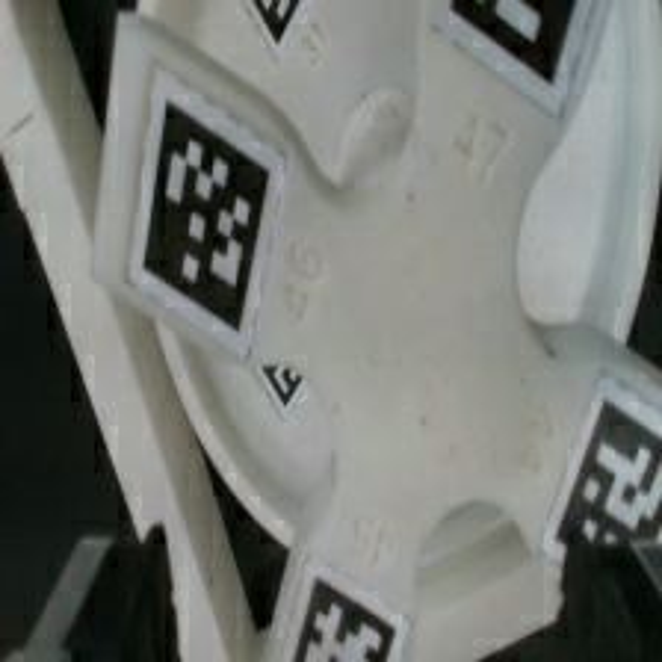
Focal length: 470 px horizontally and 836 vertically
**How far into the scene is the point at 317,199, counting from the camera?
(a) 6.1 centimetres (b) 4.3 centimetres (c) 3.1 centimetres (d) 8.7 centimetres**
(d) 8.7 centimetres

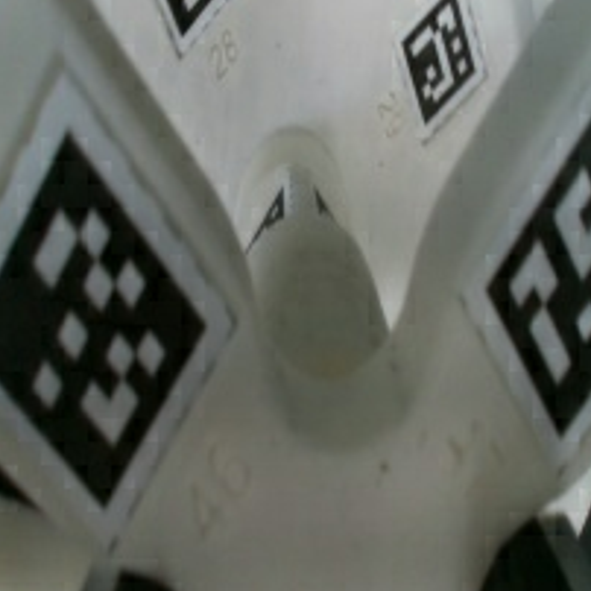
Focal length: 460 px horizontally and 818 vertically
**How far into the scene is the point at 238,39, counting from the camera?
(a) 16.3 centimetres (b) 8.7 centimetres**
(a) 16.3 centimetres

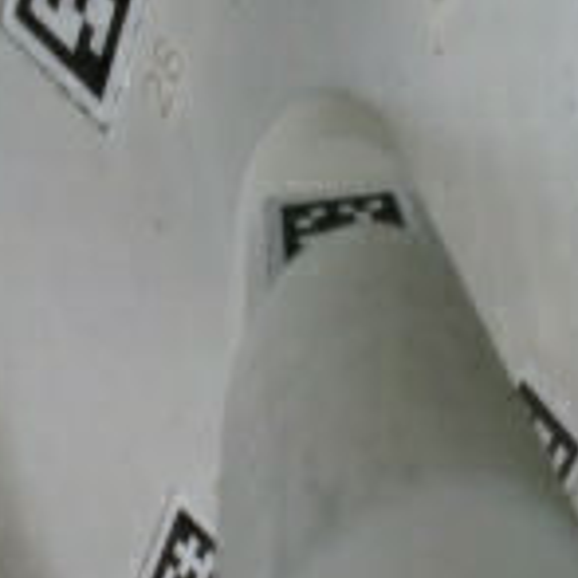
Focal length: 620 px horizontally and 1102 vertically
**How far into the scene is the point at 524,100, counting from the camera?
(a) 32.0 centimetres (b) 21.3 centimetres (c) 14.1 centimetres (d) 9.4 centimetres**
(c) 14.1 centimetres

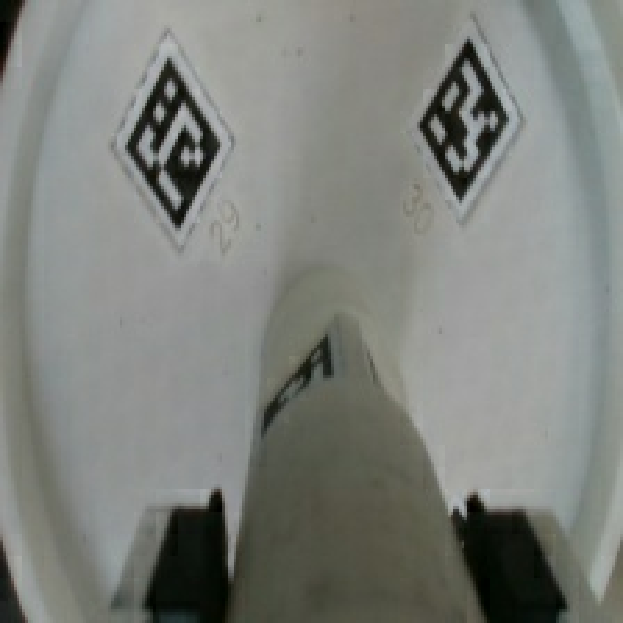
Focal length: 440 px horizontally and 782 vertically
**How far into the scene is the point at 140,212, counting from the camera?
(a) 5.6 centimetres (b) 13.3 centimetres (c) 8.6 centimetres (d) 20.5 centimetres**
(b) 13.3 centimetres

